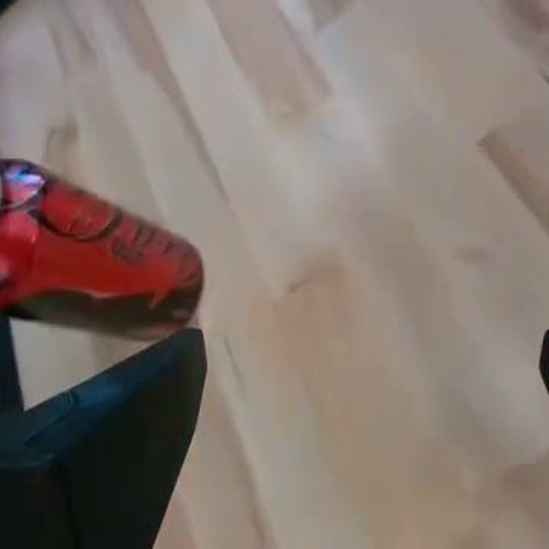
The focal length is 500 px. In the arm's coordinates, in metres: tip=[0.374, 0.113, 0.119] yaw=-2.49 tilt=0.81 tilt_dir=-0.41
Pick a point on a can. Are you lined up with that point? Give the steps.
Can: pixel (31, 252)
Going straight down, the gripper lands at: (493, 397)
Gap right in the picture ≈ -0.145 m
Gap up in the picture ≈ 0.050 m
Picture right, in the arm's axes = (cos(yaw), sin(yaw)) = (cos(-2.49), sin(-2.49)) = (-0.795, -0.606)
Picture up, in the arm's axes = (-sin(yaw), cos(yaw)) = (0.606, -0.795)
Move = gap right × picture right + gap up × picture up = -0.145 × (-0.795, -0.606) + 0.050 × (0.606, -0.795) = (0.146, 0.048) m
Target = tip + move = (0.374, 0.113) + (0.146, 0.048) = (0.520, 0.161) m
Distance to move = √(0.146² + 0.048²) = 0.154 m
Lined up (within 0.02 m)? 0.154 ≥ 0.02, so no
